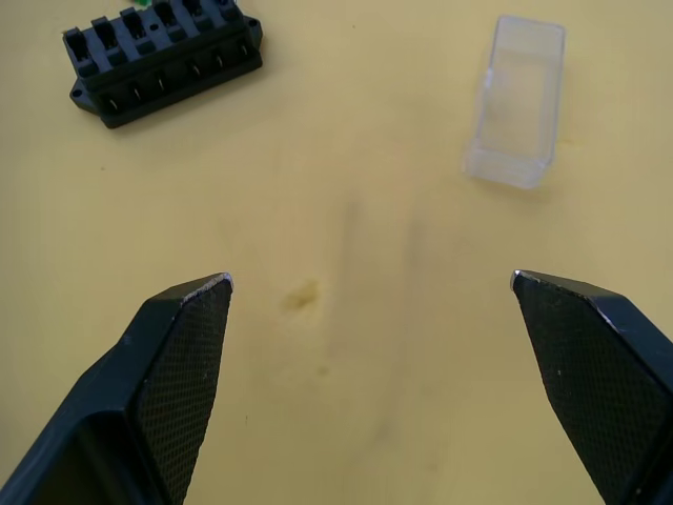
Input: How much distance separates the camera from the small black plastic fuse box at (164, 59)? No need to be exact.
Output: Roughly 210 mm.
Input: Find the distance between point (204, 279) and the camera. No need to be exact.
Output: Roughly 94 mm.
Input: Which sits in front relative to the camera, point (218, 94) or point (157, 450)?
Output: Point (157, 450).
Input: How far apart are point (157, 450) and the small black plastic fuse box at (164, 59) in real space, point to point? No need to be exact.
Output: Roughly 206 mm.
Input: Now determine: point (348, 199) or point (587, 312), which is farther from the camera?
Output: Point (348, 199).
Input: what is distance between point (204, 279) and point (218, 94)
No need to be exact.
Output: Roughly 165 mm.
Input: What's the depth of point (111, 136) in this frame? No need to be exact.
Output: Roughly 216 mm.
